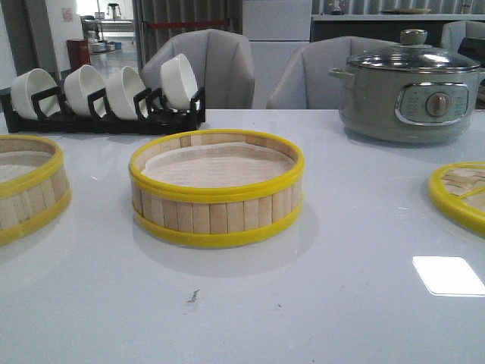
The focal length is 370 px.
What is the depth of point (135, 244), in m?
0.41
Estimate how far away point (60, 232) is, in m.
0.44
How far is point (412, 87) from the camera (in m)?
0.63
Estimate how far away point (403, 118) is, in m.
0.65
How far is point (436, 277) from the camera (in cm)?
36.1
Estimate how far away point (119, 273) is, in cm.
36.9
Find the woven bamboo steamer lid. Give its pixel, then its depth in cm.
(447, 199), 46.0 cm
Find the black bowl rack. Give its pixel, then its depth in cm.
(49, 114), 85.4 cm
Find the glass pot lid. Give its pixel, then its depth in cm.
(414, 52), 69.8 cm
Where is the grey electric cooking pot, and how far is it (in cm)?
(411, 107), 63.6 cm
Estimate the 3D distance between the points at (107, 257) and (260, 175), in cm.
22.0
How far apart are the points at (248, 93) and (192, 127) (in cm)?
72.4
